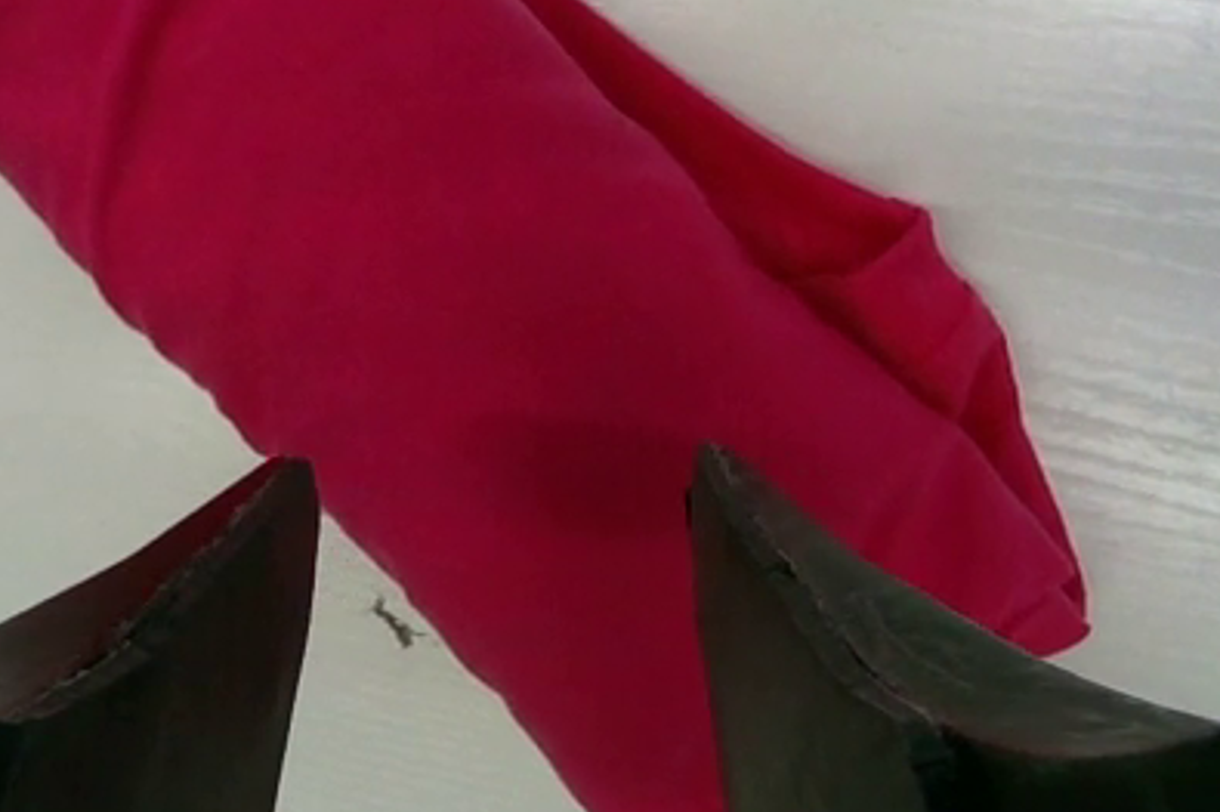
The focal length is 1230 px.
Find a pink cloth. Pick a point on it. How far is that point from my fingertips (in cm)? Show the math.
Where the fingertips would meet: pixel (500, 482), depth ≈ 14.9 cm
Pink cloth: pixel (471, 267), depth ≈ 19.2 cm
Forward = object depth − fingertip depth = 19.2 − 14.9 = 4.3 cm
Right of the fingertips ≈ -0.6 cm
Down from the fingertips ≈ -2.8 cm
Straight-line distance = √(forward² + right² + down²) = √(4.3² + (-0.6)² + (-2.8)²) = 5.2 cm
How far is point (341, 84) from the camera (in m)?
0.192
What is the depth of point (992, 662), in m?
0.085
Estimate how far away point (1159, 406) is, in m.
0.213
